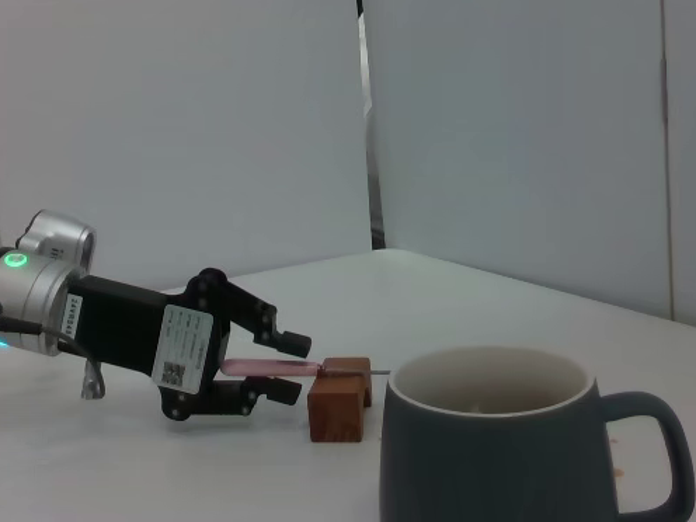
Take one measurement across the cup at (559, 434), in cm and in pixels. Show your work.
Real size ≈ 12.1 cm
Opposite edges: (383, 434), (684, 434)
Size in the image = 684 - 383 = 301 px
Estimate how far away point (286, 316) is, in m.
0.771
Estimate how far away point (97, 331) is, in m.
0.519
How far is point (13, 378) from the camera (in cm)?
65.6
